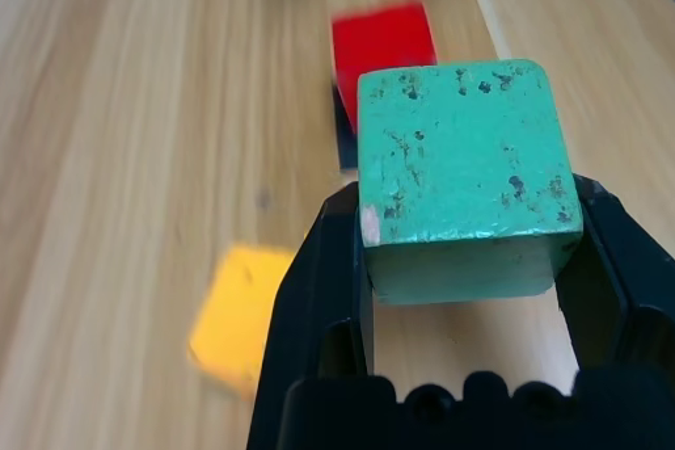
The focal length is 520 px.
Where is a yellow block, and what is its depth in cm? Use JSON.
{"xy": [232, 324], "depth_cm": 15.4}
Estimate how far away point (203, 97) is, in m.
0.264
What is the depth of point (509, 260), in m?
0.103
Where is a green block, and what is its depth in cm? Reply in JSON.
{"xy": [471, 215], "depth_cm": 9.4}
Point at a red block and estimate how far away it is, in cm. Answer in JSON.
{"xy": [385, 38], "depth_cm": 21.0}
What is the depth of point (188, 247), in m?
0.216
